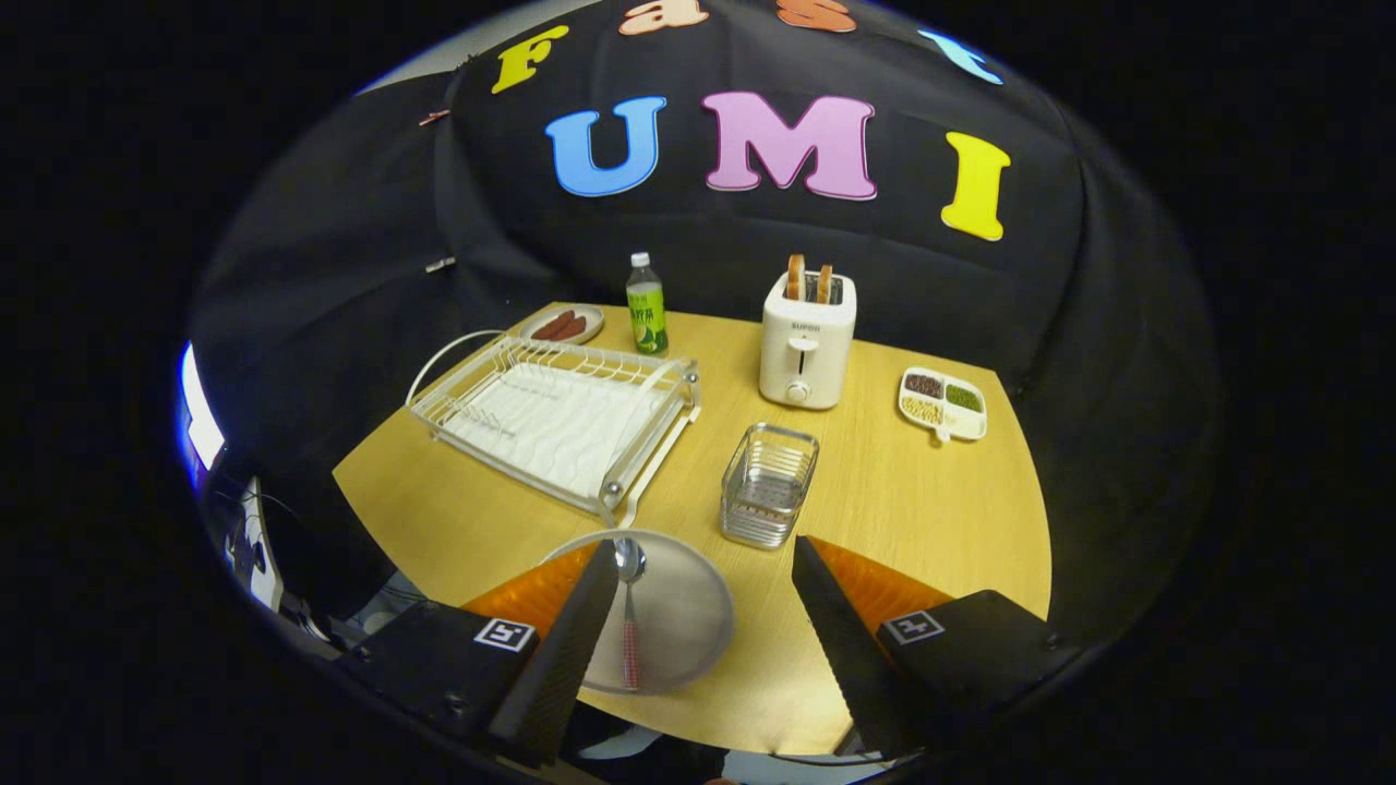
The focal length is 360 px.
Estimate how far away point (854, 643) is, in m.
0.072
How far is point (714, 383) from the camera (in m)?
0.553
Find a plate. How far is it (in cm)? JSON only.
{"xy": [681, 595], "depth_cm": 26.7}
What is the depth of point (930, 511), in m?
0.323
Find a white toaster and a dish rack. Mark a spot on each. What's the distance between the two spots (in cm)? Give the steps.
White toaster: at (807, 328), depth ~ 41.3 cm
Dish rack: at (560, 410), depth ~ 49.6 cm
Offset across the image ~ 35.8 cm
Depth offset = 49.6 - 41.3 = 8.3 cm
Straight-line distance = sqrt(offset across the image**2 + depth offset**2) = sqrt(35.8**2 + 8.3**2) = 36.7 cm
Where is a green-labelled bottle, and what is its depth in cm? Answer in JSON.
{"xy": [641, 287], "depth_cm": 53.8}
